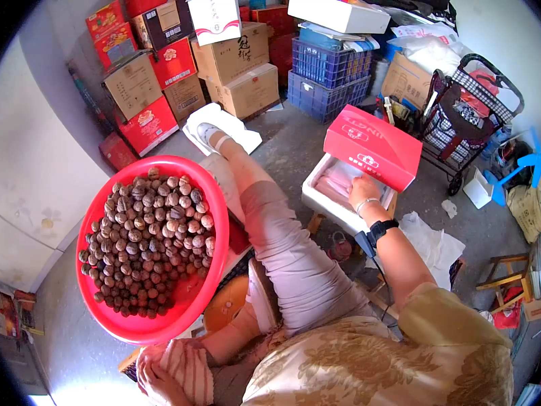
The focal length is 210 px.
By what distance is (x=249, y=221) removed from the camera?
569 millimetres

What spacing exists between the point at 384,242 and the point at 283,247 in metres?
0.23

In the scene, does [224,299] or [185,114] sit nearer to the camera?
[224,299]

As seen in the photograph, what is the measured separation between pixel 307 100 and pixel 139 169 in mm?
1085

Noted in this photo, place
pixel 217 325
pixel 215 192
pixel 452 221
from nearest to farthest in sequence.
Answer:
pixel 215 192 < pixel 217 325 < pixel 452 221

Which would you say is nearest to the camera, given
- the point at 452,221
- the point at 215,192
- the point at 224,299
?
the point at 215,192

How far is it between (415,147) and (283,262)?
510 mm

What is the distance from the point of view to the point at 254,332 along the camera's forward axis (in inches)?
19.81

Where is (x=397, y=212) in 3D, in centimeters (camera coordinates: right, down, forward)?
(74.6, 5.2, 106.1)

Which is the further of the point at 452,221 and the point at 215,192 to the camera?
the point at 452,221

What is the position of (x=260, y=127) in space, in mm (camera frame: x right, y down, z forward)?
(-73, -495, 1301)

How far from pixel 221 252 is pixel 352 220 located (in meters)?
0.36

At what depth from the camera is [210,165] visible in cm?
78.6

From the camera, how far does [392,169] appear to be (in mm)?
497

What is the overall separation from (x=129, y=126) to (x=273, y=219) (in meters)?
1.10

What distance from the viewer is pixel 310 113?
1296 millimetres

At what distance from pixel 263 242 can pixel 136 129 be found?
1125mm

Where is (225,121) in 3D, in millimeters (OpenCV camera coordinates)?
(-288, -513, 1223)

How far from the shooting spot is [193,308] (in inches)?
14.78

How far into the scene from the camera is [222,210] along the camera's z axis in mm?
481

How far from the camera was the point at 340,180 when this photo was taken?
1.979 ft

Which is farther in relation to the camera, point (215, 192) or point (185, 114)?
point (185, 114)

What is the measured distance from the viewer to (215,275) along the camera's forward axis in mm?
410
